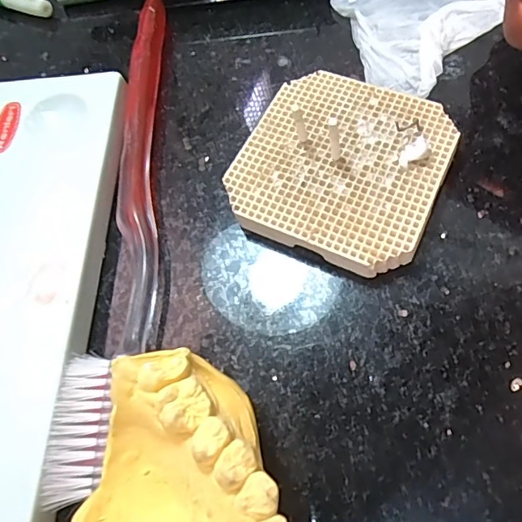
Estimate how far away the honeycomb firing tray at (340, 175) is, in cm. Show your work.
Edges: (251, 132), (434, 203)
True size ~ 6.6 cm
Size in the image = sqrt((434 - 251)**2 + (203 - 132)**2) = 196 px
Focal length ~ 490 px
Distance from the camera = focal length * true size / size in the image = 490 * 6.6 / 196 = 16.5 cm
